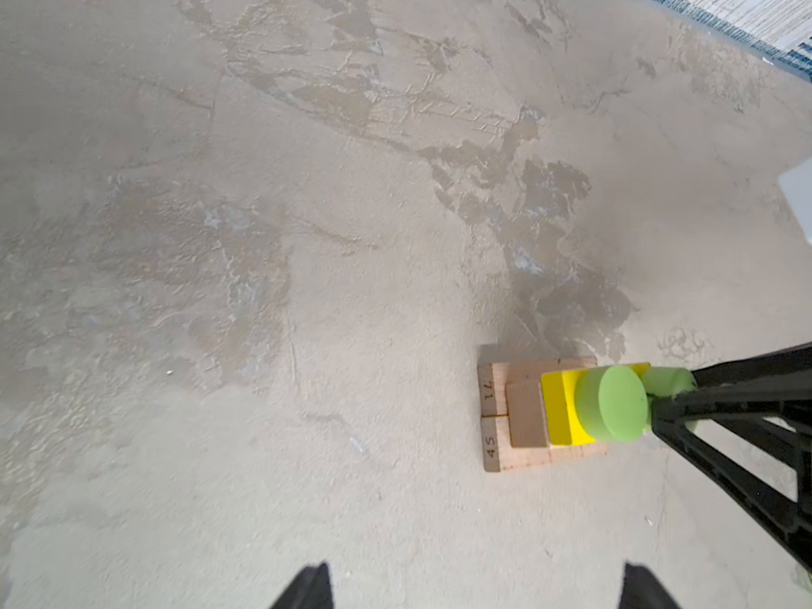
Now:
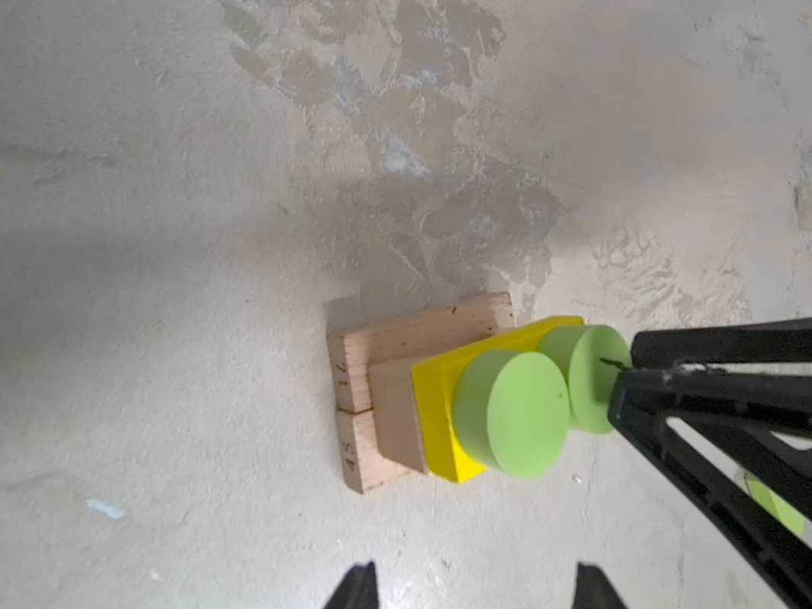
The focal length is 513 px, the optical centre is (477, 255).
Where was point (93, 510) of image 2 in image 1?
[352, 443]
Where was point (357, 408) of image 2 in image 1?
[499, 412]
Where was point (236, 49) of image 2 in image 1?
[437, 191]
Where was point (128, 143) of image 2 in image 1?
[384, 238]
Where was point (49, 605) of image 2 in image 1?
[328, 494]
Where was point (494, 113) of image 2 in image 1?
[583, 237]
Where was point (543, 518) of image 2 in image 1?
[621, 543]
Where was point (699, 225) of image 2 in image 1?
[747, 335]
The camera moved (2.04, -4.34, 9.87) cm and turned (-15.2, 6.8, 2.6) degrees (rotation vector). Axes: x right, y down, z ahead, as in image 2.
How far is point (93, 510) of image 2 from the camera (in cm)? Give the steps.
Same point in image 1: (352, 443)
Lens distortion: small, but non-square pixels can throw off triangulation
Estimated depth ~ 13.6 cm
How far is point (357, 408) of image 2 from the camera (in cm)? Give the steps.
Same point in image 1: (499, 412)
Lens distortion: small, but non-square pixels can throw off triangulation
Estimated depth ~ 17.0 cm
